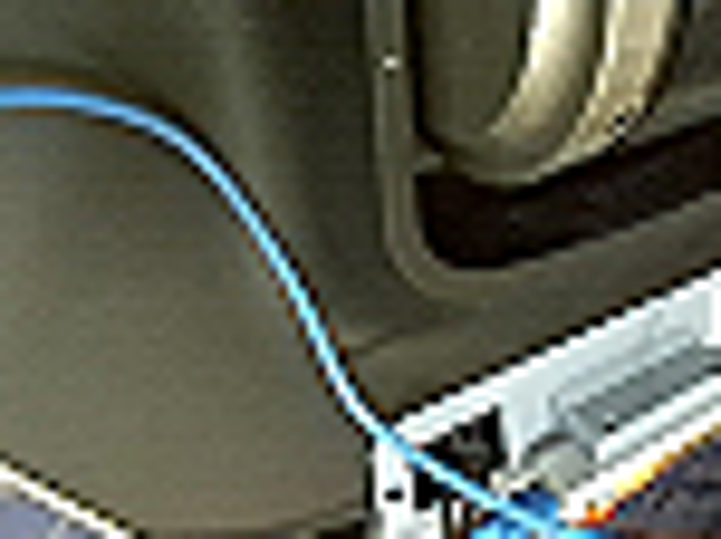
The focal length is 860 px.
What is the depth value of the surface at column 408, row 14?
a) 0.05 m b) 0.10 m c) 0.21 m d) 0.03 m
c
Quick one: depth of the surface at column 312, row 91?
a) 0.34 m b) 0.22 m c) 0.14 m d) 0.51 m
b
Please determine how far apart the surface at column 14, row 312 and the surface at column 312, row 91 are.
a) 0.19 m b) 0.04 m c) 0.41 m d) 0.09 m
d
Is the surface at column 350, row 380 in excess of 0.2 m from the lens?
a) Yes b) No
a
